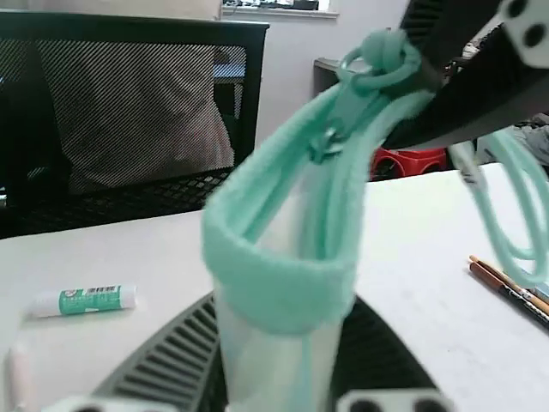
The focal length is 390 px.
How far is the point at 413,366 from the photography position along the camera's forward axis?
0.110 meters

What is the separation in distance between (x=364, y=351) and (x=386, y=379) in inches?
0.54

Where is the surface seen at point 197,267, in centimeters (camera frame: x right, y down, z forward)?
(-7.2, 6.9, 40.8)

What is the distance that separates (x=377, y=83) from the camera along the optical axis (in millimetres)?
136

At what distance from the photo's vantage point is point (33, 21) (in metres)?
0.578

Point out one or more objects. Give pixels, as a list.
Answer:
- white-and-green glue stick (87, 300)

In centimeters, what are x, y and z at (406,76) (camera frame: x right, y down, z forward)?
(4.8, -4.3, 13.5)

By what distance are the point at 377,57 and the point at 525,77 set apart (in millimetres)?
49

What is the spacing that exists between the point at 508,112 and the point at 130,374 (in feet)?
0.444

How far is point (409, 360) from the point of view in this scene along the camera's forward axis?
0.112 m

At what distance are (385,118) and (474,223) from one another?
478 millimetres

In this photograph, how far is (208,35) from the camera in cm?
65.6

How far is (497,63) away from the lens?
11.4cm

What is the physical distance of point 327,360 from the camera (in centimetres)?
12.6

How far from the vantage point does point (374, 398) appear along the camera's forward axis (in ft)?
0.299
